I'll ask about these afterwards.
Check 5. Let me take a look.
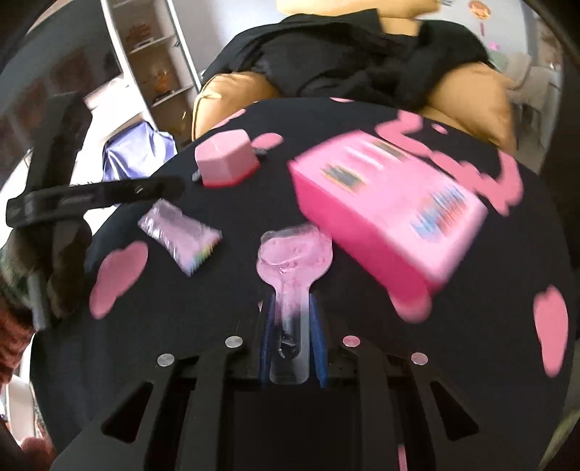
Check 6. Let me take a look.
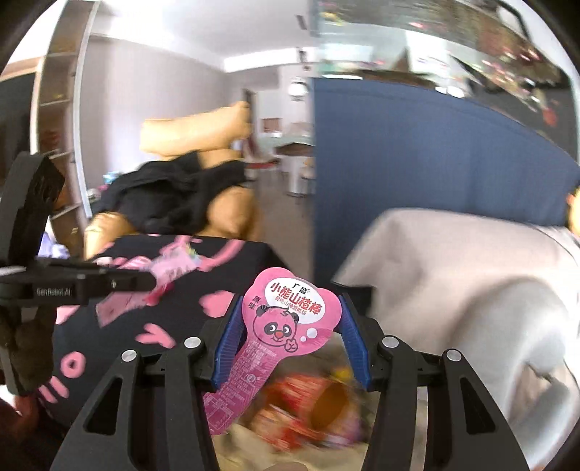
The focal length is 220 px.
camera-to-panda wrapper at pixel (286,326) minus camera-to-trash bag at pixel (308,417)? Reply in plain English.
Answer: Just about -9.7 cm.
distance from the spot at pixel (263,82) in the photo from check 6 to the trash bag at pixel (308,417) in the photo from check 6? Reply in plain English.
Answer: It's about 580.4 cm.
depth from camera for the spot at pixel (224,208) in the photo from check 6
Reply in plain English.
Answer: 67.5 cm from the camera.
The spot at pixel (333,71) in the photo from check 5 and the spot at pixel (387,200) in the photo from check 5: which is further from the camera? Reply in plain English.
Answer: The spot at pixel (333,71) in the photo from check 5 is further.
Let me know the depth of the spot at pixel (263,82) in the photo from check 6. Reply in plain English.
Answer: Roughly 430.3 cm from the viewpoint.
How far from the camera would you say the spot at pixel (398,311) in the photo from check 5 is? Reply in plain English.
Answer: It's about 11.8 cm away.
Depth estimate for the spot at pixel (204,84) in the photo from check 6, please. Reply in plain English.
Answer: Roughly 302.2 cm from the viewpoint.
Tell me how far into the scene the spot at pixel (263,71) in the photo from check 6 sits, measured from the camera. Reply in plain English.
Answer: Its depth is about 373.3 cm.
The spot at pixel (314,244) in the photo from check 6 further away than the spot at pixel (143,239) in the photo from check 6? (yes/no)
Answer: No
